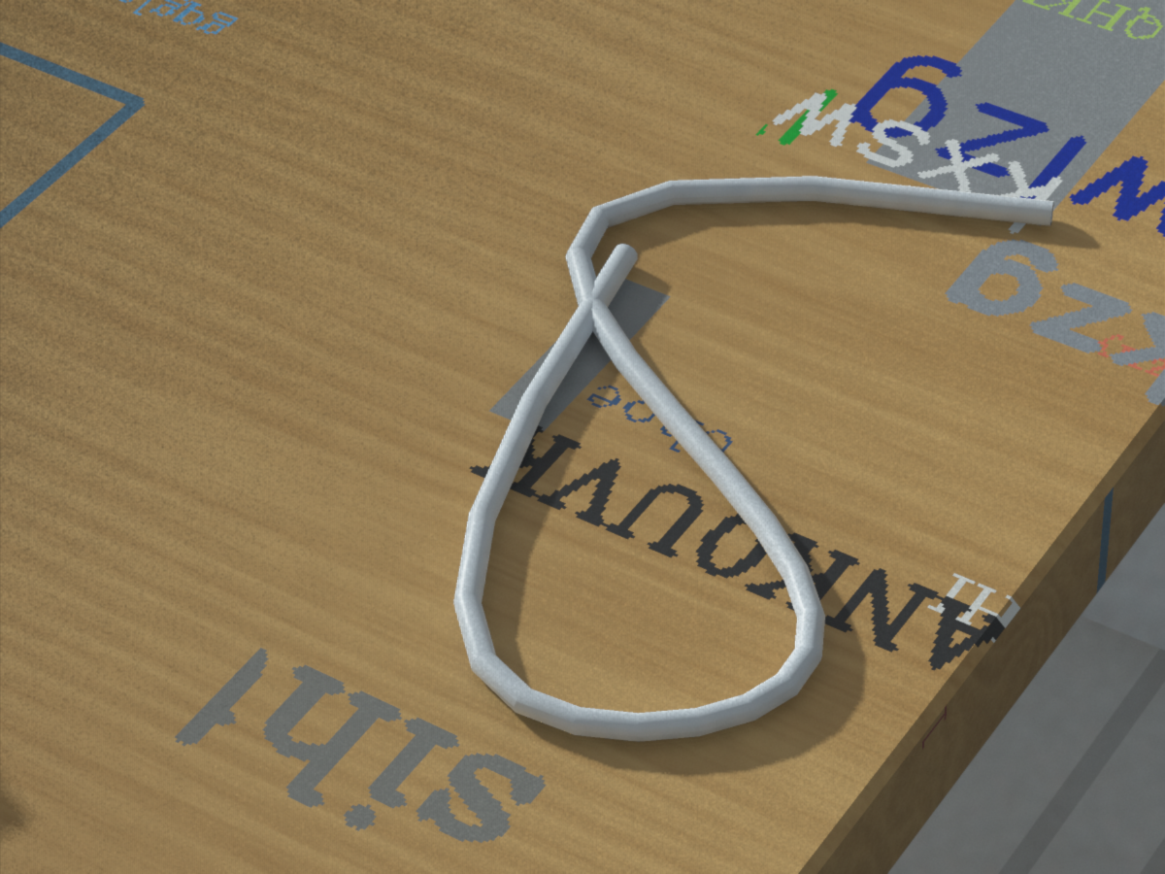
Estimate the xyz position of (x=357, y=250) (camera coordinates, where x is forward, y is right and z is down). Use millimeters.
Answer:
(728, -46, -39)

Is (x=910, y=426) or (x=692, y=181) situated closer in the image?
(x=910, y=426)

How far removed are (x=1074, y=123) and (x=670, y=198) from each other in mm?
90

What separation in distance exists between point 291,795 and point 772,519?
0.349 feet

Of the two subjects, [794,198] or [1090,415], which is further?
[794,198]

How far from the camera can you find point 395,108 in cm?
76.3

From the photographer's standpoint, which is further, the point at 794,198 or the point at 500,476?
the point at 794,198

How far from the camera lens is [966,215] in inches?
28.57

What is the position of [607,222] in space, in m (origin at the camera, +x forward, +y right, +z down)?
(0.727, 0.005, -0.044)

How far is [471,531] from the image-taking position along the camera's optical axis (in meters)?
0.659

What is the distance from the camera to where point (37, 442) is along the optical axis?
689 mm

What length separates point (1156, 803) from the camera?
170.7cm

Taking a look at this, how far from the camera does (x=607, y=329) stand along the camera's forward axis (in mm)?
699

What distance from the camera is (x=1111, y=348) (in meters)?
0.697

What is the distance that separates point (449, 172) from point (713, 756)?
0.574 ft

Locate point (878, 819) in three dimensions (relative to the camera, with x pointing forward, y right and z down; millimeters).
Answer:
(622, 52, 67)

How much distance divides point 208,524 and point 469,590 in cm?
5.7

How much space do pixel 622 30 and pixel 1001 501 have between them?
0.552ft

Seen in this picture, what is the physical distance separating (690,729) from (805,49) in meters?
0.205

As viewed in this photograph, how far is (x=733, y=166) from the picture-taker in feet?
2.439

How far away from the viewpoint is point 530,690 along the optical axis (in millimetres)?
629
